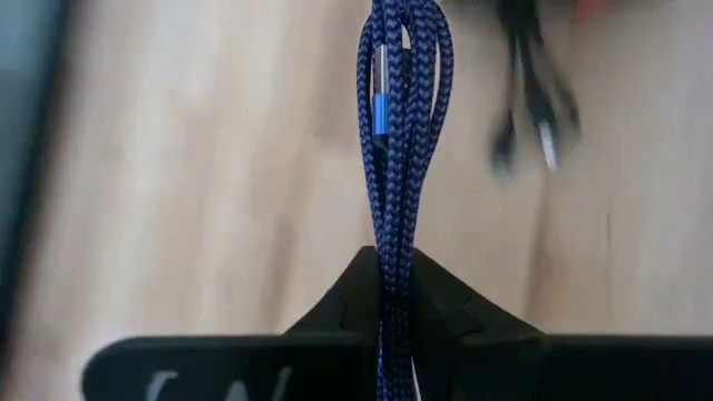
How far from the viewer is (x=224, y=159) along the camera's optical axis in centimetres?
25.6

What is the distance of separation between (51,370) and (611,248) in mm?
406

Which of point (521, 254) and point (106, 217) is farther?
point (106, 217)

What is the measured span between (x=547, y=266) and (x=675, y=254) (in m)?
0.056

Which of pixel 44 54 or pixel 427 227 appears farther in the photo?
pixel 44 54

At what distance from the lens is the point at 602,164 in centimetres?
18.2

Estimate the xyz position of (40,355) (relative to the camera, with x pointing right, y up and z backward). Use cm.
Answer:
(-26.3, -12.6, -29.5)

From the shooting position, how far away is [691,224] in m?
0.168

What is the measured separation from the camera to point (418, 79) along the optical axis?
0.280 feet

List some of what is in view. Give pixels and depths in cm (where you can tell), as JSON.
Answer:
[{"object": "blue braided USB cable", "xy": [390, 134]}, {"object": "metal plug", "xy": [379, 84], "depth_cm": 9.0}]

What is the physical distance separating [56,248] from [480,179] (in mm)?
344

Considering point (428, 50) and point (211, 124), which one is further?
point (211, 124)

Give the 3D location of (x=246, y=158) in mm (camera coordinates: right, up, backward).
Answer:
(-78, 31, -250)

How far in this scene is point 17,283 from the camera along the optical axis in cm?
30.6

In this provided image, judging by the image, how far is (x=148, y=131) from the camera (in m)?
0.282

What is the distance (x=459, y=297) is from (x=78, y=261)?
33.5cm

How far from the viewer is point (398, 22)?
87 millimetres

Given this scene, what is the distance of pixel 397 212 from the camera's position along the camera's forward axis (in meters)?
0.090
